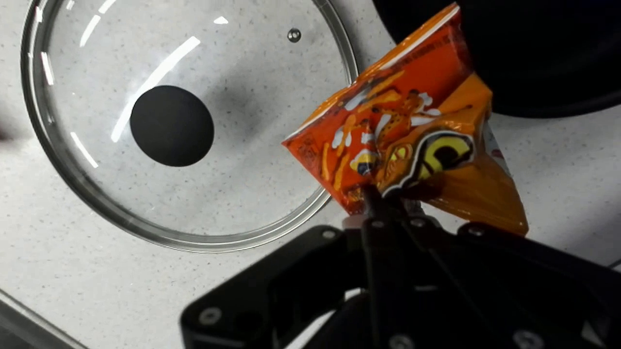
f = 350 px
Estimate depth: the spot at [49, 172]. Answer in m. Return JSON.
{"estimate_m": 0.330}
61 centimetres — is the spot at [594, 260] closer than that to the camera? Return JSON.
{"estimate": true}
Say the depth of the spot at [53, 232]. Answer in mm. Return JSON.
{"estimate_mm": 355}
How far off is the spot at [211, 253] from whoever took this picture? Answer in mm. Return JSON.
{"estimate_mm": 361}
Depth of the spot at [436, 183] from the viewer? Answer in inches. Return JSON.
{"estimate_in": 6.3}
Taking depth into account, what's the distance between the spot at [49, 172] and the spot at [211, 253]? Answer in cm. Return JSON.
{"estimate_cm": 16.8}
